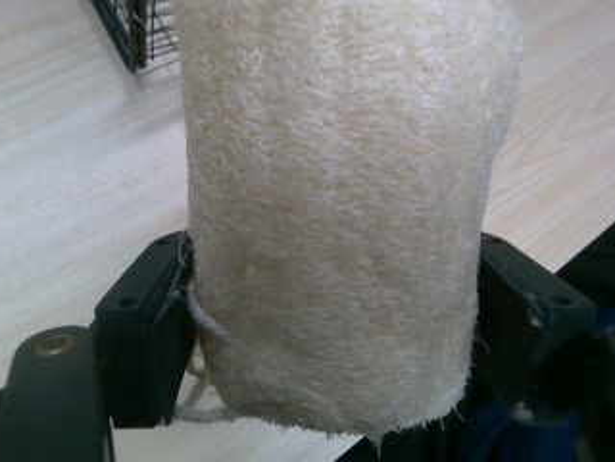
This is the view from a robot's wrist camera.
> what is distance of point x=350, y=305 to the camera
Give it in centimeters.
~6.6 cm
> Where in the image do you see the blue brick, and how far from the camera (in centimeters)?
not in frame
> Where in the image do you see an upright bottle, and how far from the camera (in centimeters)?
upright bottle not found
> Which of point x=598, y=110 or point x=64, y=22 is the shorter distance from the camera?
point x=64, y=22
